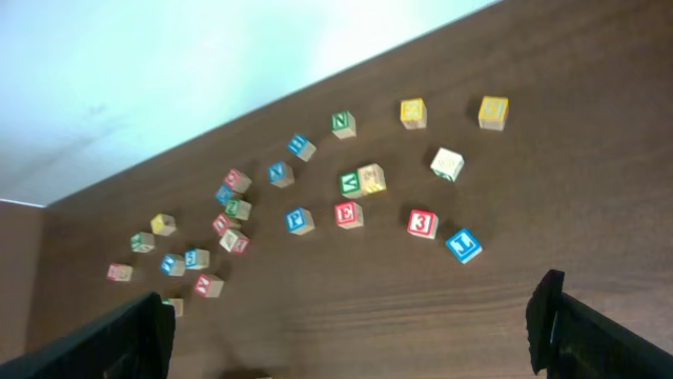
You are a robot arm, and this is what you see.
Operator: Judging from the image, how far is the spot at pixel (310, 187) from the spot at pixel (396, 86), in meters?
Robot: 0.216 metres
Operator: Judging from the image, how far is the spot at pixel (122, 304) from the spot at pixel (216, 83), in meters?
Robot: 0.495 metres
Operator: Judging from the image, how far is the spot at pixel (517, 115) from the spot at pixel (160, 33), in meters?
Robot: 0.508 metres
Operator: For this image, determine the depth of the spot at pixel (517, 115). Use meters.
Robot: 0.455 metres
